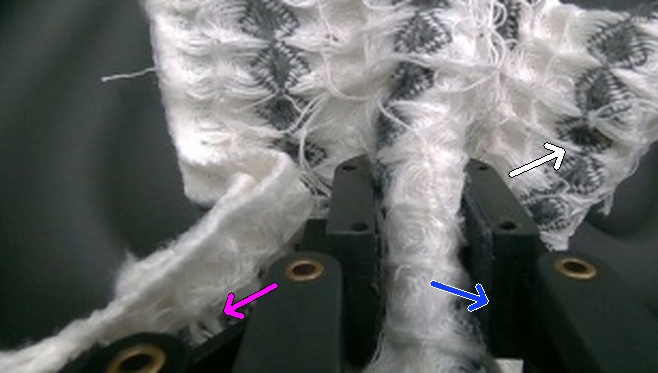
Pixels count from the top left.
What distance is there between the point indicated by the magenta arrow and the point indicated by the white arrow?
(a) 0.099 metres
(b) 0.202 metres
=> a
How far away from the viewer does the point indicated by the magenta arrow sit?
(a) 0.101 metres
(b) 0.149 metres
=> a
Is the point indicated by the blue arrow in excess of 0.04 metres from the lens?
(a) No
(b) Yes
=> b
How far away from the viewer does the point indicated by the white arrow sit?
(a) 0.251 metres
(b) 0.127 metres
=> b
